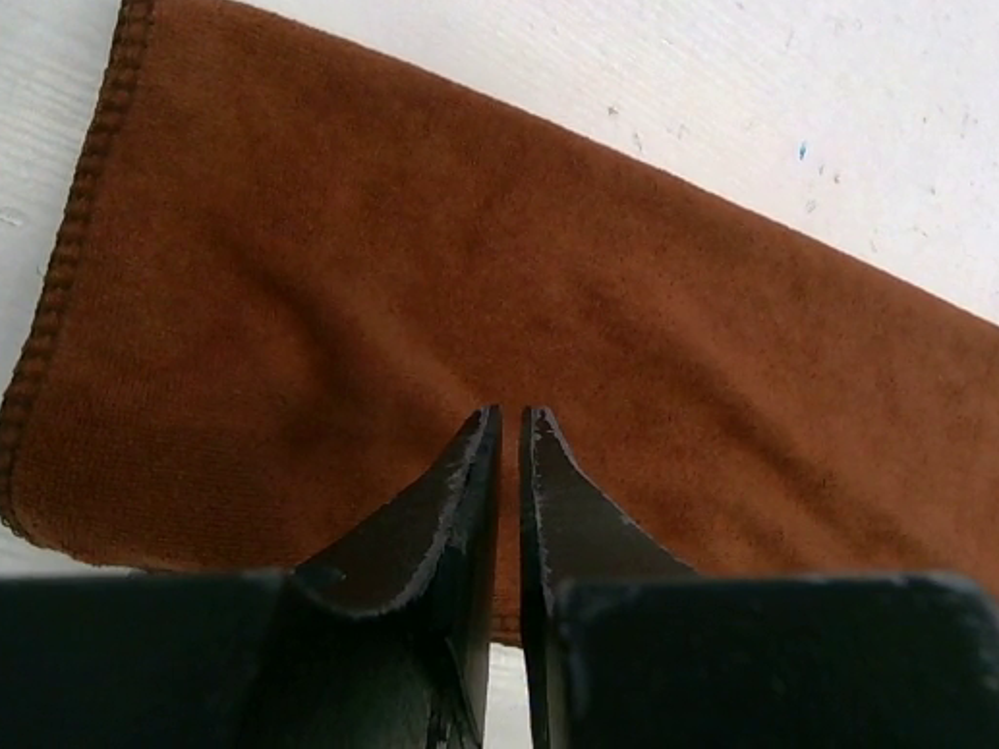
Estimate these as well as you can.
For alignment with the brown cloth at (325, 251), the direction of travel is left.
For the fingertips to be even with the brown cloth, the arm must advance 5 cm.
